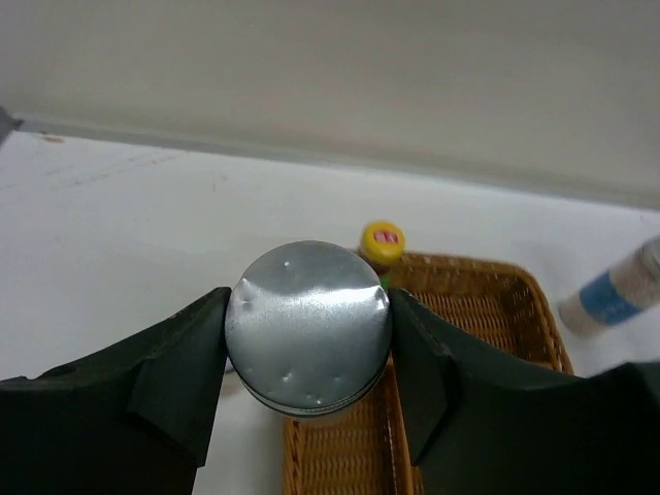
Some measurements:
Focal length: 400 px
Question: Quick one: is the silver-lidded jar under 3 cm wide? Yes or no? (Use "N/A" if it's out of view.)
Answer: No

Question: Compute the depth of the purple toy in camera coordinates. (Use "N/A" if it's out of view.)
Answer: N/A

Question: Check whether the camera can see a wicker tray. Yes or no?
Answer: Yes

